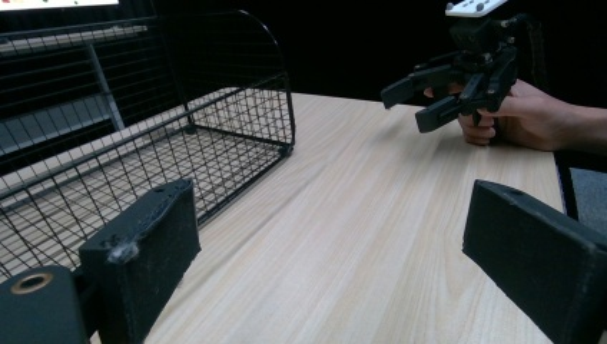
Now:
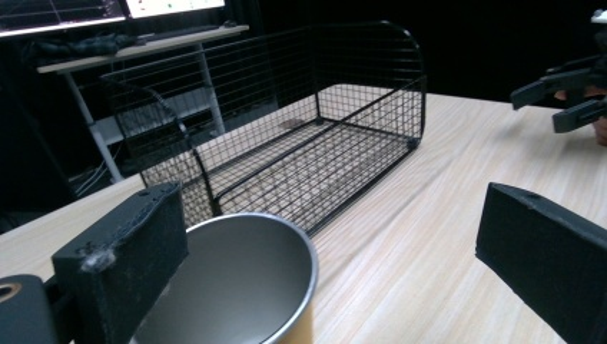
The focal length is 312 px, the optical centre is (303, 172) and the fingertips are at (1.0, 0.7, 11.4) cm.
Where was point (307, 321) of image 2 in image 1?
out of view
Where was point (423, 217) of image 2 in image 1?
[283, 234]
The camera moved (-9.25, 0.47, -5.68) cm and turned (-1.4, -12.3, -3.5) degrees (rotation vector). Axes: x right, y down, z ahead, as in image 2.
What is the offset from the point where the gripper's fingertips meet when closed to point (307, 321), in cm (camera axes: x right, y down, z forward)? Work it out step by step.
In image 1: out of view, so can't triangulate
Depth by eye: about 12.6 cm
Right of the camera = (x - centre x) * depth / focal length = (307 - 303) * 12.6 / 312 = 0.2 cm
Down from the camera = (y - centre y) * depth / focal length = (321 - 172) * 12.6 / 312 = 6.0 cm
From the fingertips = (right, down, depth) - fingertips = (0.2, 6.0, 12.6) - (1.0, 0.7, 11.4) = (-0.8, 5.3, 1.2) cm
Between the fingers? no
